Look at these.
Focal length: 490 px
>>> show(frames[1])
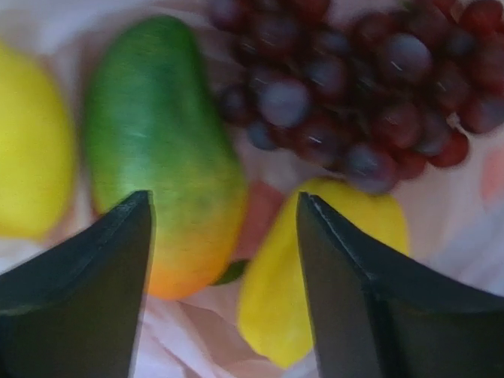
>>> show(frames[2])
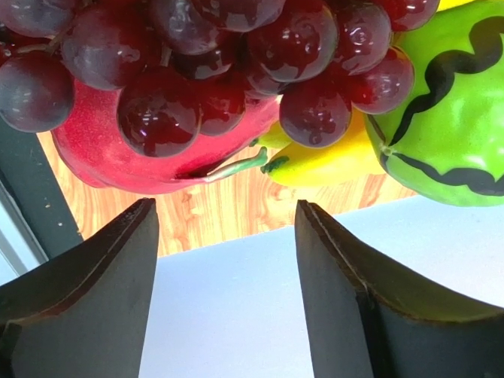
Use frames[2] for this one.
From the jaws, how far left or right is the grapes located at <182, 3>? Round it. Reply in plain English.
It's 0.01 m left.
